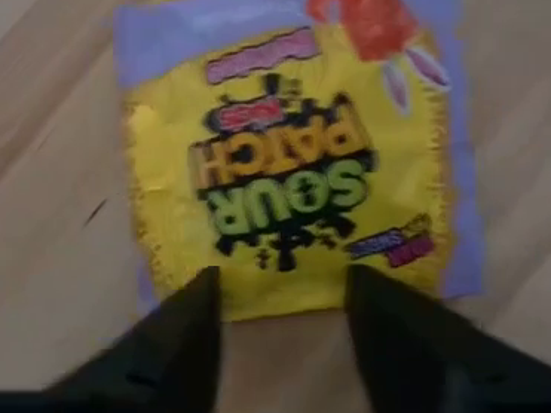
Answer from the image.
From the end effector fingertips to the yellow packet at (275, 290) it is 0.9 centimetres.
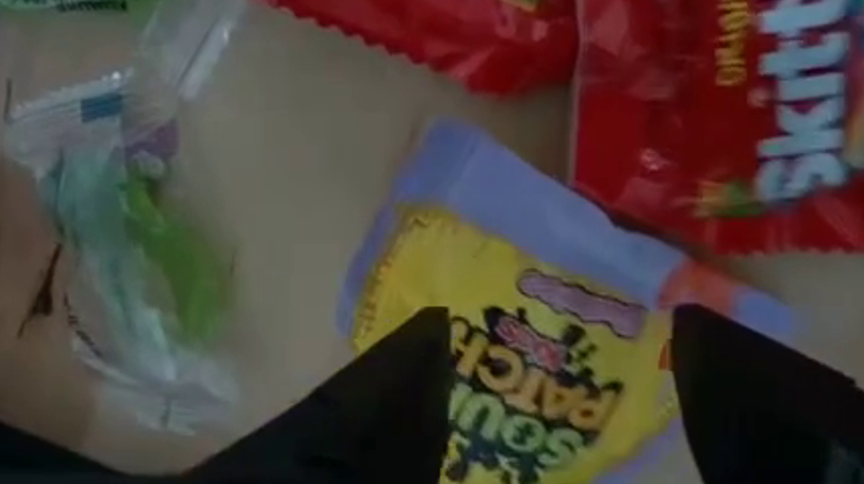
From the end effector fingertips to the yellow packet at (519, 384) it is 1.3 centimetres.
